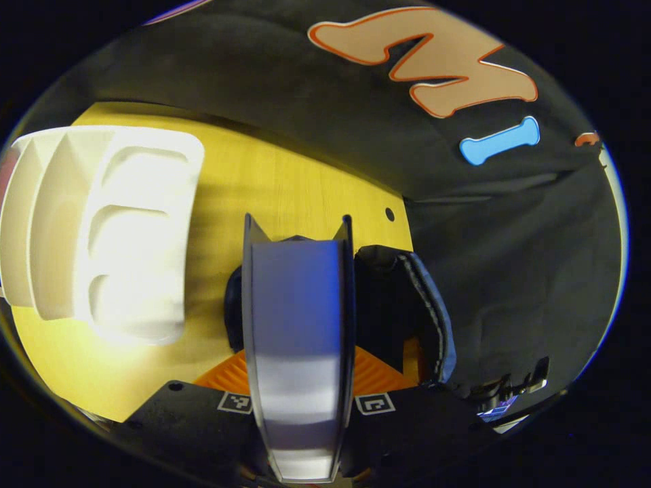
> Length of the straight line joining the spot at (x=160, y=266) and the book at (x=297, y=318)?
That's roughly 17.2 centimetres.
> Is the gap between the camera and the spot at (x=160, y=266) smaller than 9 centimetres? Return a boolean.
False
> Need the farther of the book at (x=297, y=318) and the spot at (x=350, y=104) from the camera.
The spot at (x=350, y=104), it's more distant.
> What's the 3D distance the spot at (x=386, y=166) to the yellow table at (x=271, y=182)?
The distance is about 31.1 centimetres.
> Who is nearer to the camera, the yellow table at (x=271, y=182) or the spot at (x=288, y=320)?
The spot at (x=288, y=320) is in front.
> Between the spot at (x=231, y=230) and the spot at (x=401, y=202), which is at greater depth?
My answer is the spot at (x=401, y=202).
